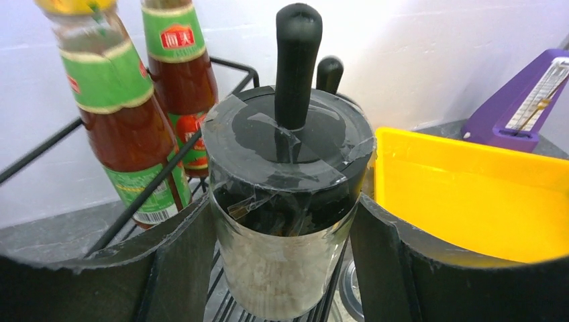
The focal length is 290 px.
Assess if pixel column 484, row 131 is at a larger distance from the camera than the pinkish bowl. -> No pinkish bowl in this image
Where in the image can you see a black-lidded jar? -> column 288, row 201
